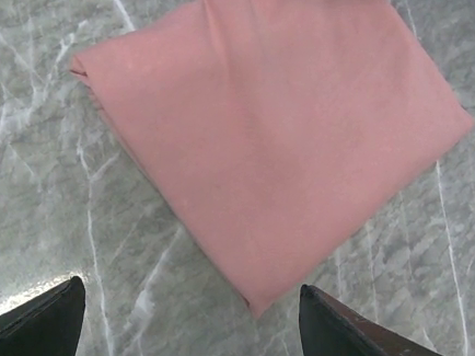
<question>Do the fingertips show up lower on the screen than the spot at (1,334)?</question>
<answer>no</answer>
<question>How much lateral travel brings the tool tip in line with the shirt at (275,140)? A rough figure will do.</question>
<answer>5 cm to the right</answer>
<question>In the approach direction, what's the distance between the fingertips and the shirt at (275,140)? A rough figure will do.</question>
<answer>18 cm</answer>
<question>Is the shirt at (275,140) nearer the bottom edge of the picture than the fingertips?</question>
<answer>no</answer>
